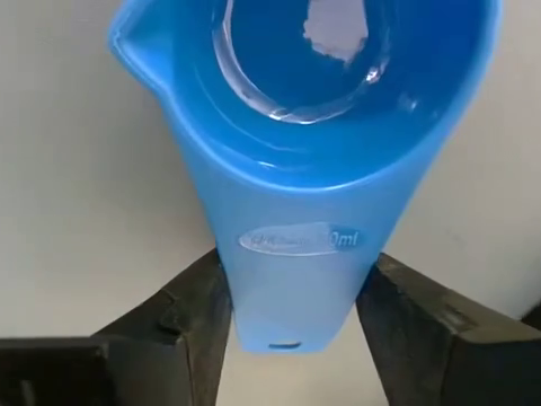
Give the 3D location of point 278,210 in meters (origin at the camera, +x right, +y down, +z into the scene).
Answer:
(0.002, 0.001, 0.072)

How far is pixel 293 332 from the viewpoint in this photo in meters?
0.115

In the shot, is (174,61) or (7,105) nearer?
(174,61)

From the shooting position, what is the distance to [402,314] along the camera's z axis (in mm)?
76

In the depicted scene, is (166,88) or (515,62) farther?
(515,62)

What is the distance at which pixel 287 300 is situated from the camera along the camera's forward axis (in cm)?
9.9

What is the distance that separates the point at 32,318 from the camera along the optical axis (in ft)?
0.453

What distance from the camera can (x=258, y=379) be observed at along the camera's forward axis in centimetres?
15.8

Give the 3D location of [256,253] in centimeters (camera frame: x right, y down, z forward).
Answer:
(-0.3, 1.1, 8.2)

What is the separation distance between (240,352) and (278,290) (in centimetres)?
7.0

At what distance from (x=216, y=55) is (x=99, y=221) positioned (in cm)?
7.2

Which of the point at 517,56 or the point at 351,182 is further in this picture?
the point at 517,56

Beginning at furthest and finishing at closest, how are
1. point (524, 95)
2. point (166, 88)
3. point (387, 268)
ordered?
point (524, 95)
point (387, 268)
point (166, 88)

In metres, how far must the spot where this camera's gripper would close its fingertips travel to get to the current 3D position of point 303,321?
0.017

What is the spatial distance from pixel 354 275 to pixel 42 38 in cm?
10.4

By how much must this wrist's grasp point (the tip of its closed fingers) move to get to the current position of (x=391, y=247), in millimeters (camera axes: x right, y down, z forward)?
(33, -3, 20)

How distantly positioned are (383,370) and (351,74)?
70mm

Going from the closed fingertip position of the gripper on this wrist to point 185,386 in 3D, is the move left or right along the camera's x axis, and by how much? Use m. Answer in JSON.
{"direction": "left", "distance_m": 0.024}

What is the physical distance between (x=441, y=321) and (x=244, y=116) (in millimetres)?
56

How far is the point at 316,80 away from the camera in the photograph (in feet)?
0.292

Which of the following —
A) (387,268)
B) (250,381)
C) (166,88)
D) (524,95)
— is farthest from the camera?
(250,381)

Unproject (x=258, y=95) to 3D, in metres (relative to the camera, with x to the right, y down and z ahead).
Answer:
(-0.003, -0.026, 0.089)

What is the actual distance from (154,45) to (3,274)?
115 mm

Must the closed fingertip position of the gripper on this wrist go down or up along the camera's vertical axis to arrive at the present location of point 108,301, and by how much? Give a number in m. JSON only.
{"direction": "down", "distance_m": 0.019}

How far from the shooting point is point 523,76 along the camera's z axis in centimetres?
10.9

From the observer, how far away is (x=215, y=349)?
0.270ft

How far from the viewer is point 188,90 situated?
0.222 feet
